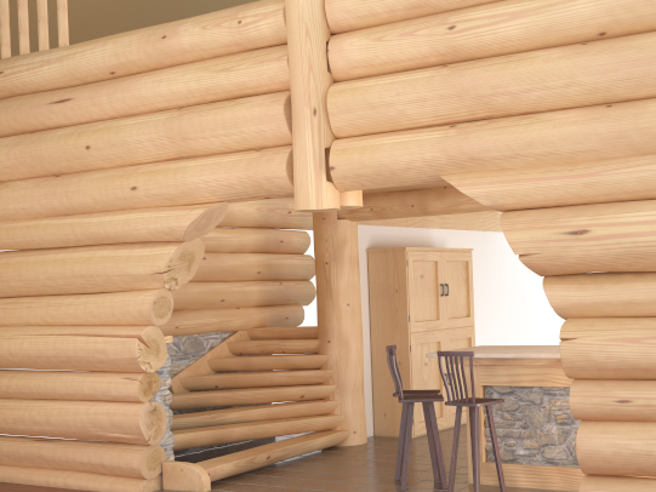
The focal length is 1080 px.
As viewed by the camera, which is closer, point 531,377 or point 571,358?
point 571,358

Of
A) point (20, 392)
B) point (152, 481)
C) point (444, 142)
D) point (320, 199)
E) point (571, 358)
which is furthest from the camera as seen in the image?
point (20, 392)

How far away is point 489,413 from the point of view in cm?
961

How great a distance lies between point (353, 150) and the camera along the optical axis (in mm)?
8979

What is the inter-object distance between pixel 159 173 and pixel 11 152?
2.10 metres

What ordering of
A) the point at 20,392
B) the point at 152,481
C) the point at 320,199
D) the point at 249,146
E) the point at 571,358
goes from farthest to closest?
the point at 20,392 → the point at 152,481 → the point at 249,146 → the point at 320,199 → the point at 571,358

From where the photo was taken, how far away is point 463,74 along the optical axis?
839 centimetres

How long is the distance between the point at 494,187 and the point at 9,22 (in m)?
6.24

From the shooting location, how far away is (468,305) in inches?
585

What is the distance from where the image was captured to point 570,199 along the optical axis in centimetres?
796

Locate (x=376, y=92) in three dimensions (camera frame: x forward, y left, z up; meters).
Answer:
(8.84, -0.40, 1.25)

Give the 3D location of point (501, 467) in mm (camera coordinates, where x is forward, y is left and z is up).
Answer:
(9637, -1575, -2009)

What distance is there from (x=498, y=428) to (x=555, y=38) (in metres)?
3.83

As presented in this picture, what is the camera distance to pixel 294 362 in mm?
13096

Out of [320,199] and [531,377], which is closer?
[320,199]

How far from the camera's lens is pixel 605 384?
25.4 ft

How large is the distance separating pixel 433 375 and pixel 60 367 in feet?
16.6

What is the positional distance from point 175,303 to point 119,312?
6.57 feet

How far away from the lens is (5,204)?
1148 centimetres

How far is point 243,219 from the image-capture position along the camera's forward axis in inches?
537

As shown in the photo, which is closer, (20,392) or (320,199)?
(320,199)

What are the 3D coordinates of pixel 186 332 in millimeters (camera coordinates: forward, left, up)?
(12809, 1685, -1034)

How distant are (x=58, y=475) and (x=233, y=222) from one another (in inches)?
158
